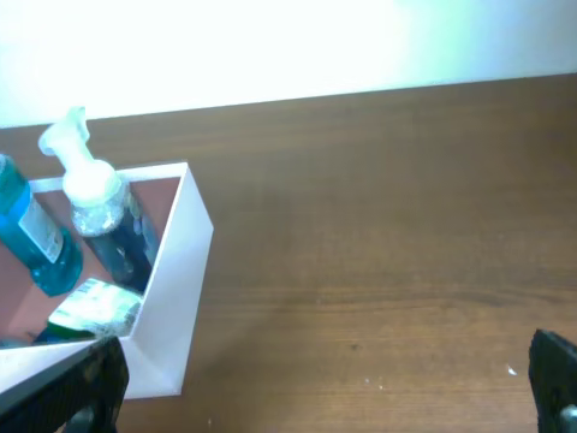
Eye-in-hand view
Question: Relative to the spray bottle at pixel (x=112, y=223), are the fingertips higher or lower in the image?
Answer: lower

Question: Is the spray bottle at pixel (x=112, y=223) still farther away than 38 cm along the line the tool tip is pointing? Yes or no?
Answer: no

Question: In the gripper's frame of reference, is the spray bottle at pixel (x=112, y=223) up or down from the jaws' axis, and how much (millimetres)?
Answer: down 70 mm

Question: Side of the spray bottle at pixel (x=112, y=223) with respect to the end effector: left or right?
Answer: left

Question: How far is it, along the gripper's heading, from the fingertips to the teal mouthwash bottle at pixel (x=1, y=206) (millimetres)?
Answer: 223 mm

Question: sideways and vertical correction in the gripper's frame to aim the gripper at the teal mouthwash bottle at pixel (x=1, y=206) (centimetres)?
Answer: left 26.1 cm and down 5.6 cm

